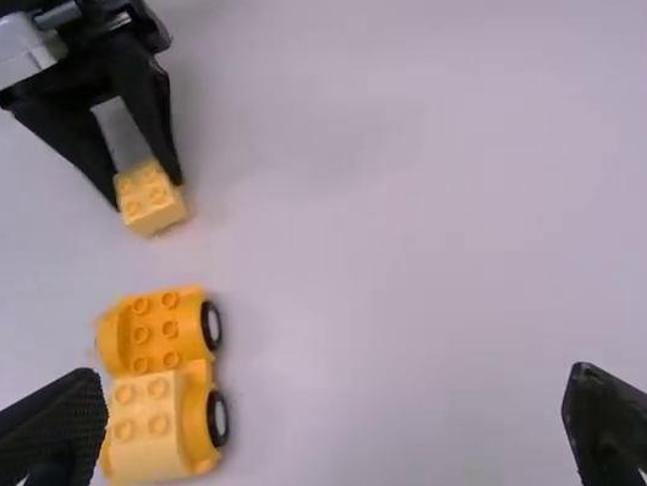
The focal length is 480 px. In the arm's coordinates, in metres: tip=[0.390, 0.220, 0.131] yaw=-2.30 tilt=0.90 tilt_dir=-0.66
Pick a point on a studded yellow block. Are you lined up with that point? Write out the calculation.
Studded yellow block: pixel (152, 206)
Spot straight below the gripper: (361, 426)
Offset right in the picture ≈ -0.119 m
Offset up in the picture ≈ 0.119 m
Picture right, in the arm's axes = (cos(yaw), sin(yaw)) = (cos(-2.30), sin(-2.30)) = (-0.666, -0.746)
Picture up, in the arm's axes = (-sin(yaw), cos(yaw)) = (0.746, -0.666)
Move = offset right × picture right + offset up × picture up = -0.119 × (-0.666, -0.746) + 0.119 × (0.746, -0.666) = (0.168, 0.010) m
New position = tip + move = (0.390, 0.220) + (0.168, 0.010) = (0.558, 0.230) m
Length of the move = √(0.168² + 0.010²) = 0.168 m
Lined up (within 0.02 m)? 0.168 ≥ 0.02, so no
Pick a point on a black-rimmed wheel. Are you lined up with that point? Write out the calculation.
Black-rimmed wheel: pixel (218, 416)
Spot straight below the gripper: (361, 426)
Offset right in the picture ≈ -0.071 m
Offset up in the picture ≈ 0.004 m
Picture right, in the arm's axes = (cos(yaw), sin(yaw)) = (cos(-2.30), sin(-2.30)) = (-0.666, -0.746)
Picture up, in the arm's axes = (-sin(yaw), cos(yaw)) = (0.746, -0.666)
Move = offset right × picture right + offset up × picture up = -0.071 × (-0.666, -0.746) + 0.004 × (0.746, -0.666) = (0.050, 0.050) m
New position = tip + move = (0.390, 0.220) + (0.050, 0.050) = (0.440, 0.270) m
Length of the move = √(0.050² + 0.050²) = 0.071 m
Lined up (within 0.02 m)? 0.071 ≥ 0.02, so no
